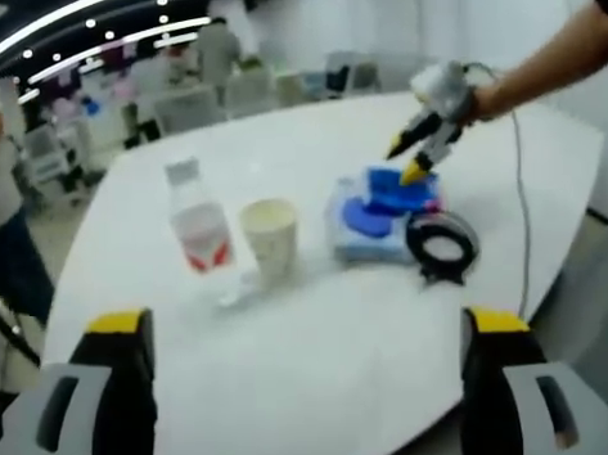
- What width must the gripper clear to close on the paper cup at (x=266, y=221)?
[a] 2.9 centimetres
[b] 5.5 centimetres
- b
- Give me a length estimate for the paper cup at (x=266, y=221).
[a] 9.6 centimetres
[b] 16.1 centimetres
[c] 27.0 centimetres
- a
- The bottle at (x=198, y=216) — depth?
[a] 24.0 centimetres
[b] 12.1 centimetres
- a
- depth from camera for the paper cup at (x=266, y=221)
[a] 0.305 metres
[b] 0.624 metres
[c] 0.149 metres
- a
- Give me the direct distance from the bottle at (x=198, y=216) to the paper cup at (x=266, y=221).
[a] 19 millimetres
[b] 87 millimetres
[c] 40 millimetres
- b
